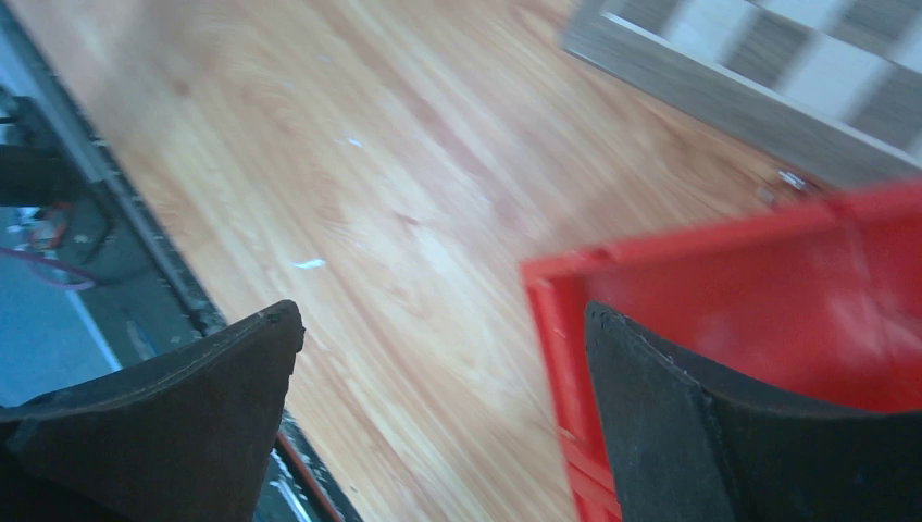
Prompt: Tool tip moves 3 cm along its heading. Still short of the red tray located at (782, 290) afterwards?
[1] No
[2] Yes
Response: [2]

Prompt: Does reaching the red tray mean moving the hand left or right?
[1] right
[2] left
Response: [1]

